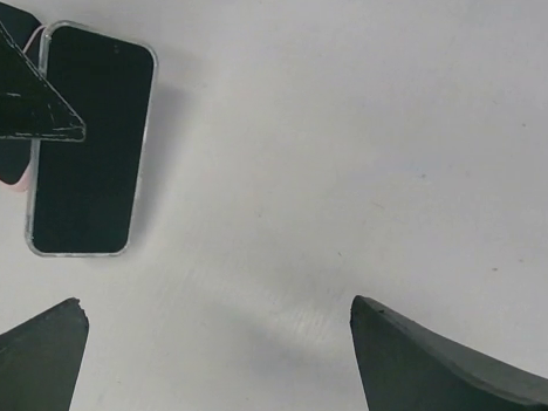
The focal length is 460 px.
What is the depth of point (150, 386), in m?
0.341
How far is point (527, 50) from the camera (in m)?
0.312
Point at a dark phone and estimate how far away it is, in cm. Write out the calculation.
Position in the image: (82, 200)
Edges: (72, 252), (101, 36)
Size in the image = √((101 - 72)² + (252 - 36)²) = 218 px
Real size ≈ 14.2 cm
Depth = focal length × real size / size in the image = 460 × 14.2 / 218 = 30.0 cm
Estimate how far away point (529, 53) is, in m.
0.311
